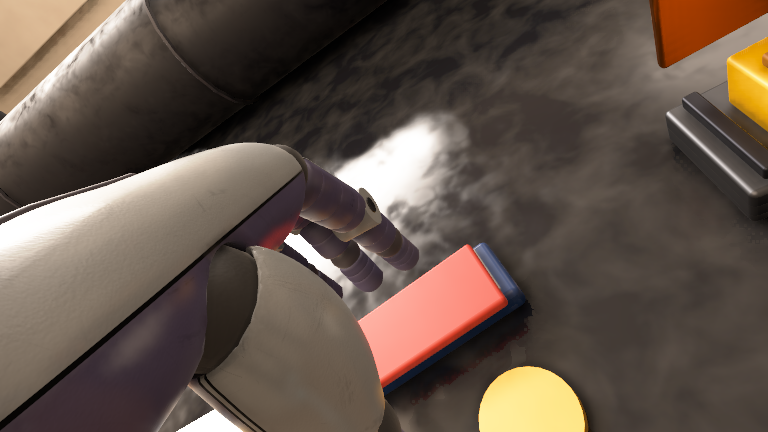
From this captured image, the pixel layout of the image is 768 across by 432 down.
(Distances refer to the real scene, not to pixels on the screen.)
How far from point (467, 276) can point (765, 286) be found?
0.169 meters

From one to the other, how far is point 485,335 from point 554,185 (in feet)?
0.447

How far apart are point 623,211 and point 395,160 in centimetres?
25.4

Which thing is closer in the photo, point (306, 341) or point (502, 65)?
point (306, 341)

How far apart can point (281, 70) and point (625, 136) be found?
0.616m

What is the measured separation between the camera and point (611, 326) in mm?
275

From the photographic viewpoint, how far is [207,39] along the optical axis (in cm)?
70.0

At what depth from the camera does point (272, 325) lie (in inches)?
3.11

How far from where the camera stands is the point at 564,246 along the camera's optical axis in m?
0.323

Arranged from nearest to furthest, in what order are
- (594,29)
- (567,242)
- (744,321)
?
(744,321), (567,242), (594,29)

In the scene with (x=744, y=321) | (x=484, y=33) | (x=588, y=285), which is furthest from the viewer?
(x=484, y=33)

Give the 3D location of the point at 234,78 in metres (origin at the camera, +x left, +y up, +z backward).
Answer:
(0.260, 0.239, -0.758)

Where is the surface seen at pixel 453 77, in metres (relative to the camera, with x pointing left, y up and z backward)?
(-0.085, 0.168, -0.531)

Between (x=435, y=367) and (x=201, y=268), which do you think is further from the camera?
(x=435, y=367)

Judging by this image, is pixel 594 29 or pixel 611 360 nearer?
pixel 611 360

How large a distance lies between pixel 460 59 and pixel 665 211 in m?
0.328

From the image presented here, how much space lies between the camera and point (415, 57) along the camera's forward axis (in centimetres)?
61.2

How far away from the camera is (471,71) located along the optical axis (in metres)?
0.516

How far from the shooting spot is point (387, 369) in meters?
0.313

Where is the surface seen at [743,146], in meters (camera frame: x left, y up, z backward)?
(-0.207, 0.040, -0.251)

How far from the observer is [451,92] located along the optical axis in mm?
515

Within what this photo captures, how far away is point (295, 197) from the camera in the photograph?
0.380 feet

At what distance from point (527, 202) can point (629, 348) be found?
0.140m
